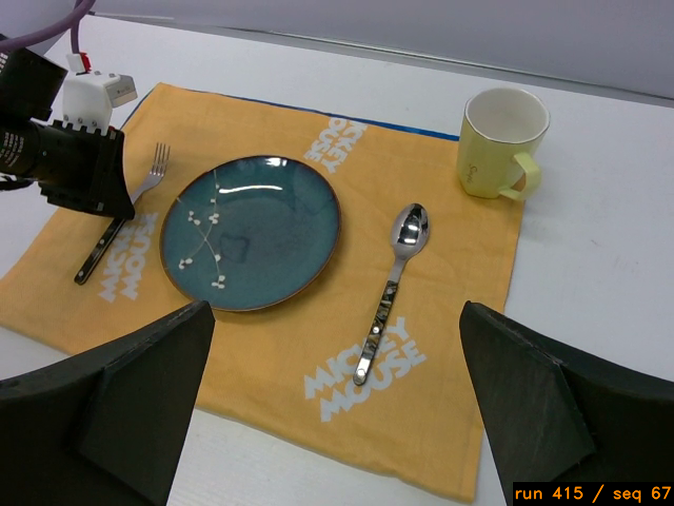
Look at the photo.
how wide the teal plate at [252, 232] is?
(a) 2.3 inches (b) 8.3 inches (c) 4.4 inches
(b)
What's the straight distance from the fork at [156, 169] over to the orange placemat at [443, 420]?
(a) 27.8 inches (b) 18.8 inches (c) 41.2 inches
(b)
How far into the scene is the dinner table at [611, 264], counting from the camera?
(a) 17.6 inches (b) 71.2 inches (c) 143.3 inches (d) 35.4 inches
(a)
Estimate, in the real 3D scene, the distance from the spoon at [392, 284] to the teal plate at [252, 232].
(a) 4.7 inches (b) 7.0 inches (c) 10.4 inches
(b)
